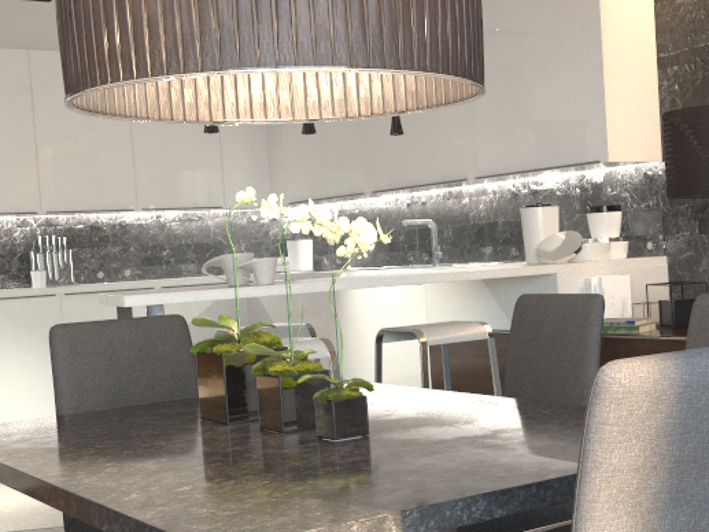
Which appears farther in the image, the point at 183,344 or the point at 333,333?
the point at 333,333

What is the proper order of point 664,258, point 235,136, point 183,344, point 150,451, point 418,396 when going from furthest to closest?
point 235,136, point 664,258, point 183,344, point 418,396, point 150,451

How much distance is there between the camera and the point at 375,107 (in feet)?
8.78

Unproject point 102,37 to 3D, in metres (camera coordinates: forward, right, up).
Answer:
(2.16, -0.42, 0.39)

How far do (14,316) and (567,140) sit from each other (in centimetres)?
370

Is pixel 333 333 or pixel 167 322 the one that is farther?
pixel 333 333

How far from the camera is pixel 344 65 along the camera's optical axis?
2.07 m

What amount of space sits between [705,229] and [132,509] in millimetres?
4308

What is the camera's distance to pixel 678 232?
5.74 meters

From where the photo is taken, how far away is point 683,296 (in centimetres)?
573

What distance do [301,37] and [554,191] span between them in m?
4.63

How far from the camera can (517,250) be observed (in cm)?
686

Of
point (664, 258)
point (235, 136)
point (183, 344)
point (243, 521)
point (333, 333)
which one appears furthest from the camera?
point (235, 136)

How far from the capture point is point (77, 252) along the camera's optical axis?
28.0 ft

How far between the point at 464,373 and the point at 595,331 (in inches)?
126

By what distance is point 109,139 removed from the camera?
27.3 feet

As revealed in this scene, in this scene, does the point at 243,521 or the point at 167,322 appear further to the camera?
the point at 167,322

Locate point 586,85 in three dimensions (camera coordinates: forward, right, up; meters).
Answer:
(5.75, 1.11, 0.87)

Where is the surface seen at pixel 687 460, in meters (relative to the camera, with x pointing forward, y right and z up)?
(1.43, 0.41, -0.24)

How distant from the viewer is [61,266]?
827cm

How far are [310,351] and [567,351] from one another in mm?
874

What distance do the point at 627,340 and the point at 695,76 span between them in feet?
4.59

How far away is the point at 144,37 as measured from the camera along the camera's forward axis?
210cm
